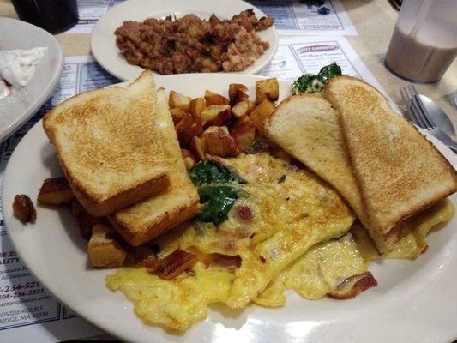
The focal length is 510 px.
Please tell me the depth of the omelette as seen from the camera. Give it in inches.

roughly 11.9 in

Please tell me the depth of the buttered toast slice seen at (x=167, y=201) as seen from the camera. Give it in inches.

roughly 11.7 in

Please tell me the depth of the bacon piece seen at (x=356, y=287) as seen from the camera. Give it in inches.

roughly 11.4 in

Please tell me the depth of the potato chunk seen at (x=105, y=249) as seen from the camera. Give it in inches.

roughly 10.8 in

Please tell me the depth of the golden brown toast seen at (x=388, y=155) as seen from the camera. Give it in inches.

roughly 13.0 in

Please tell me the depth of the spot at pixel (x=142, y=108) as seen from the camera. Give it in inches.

roughly 13.1 in

